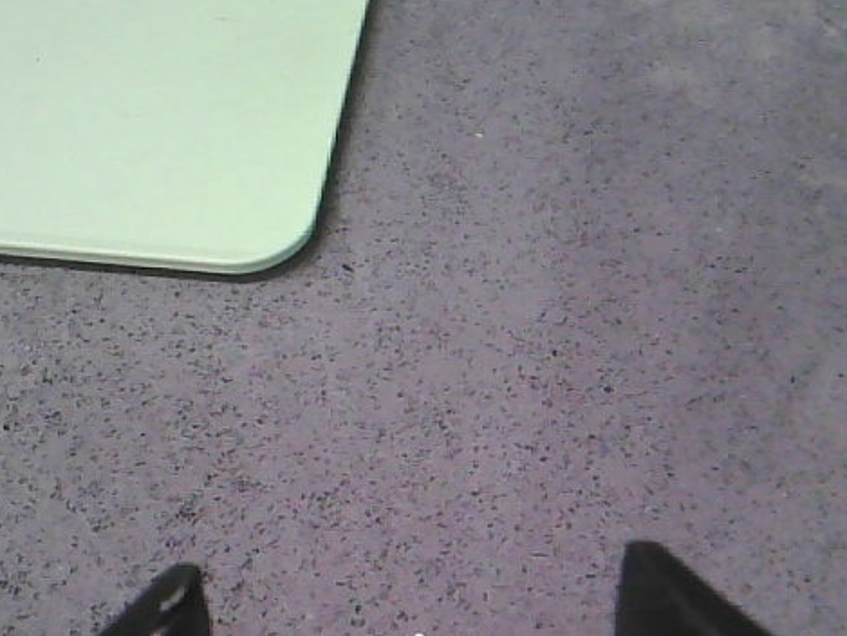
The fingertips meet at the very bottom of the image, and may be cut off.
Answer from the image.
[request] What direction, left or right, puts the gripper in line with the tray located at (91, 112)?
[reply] left
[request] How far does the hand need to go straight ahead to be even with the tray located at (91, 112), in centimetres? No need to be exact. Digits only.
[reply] 37
